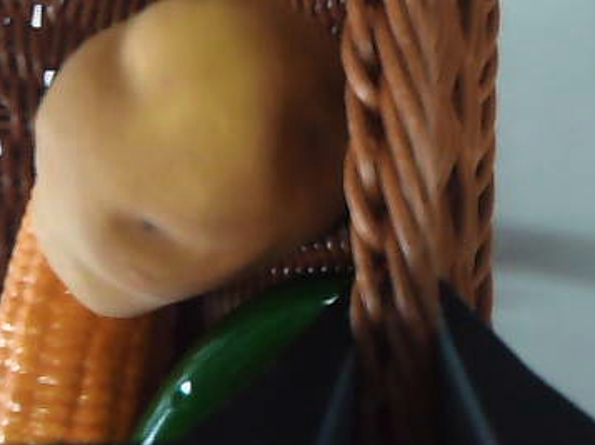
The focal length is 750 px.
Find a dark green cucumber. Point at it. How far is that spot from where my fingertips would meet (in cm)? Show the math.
Where the fingertips would meet: at (395, 302), depth ≈ 13.4 cm
Dark green cucumber: at (235, 350), depth ≈ 17.9 cm
Forward = object depth − fingertip depth = 17.9 − 13.4 = 4.5 cm
Right of the fingertips ≈ -3.8 cm
Down from the fingertips ≈ 2.0 cm
Straight-line distance = √(forward² + right² + down²) = √(4.5² + (-3.8)² + 2.0²) = 6.2 cm
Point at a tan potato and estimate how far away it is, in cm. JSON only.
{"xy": [185, 152], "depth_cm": 16.3}
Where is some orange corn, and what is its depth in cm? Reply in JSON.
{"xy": [52, 362], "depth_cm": 18.8}
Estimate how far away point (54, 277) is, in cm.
19.3
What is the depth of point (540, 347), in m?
0.227
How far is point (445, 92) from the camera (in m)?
0.119
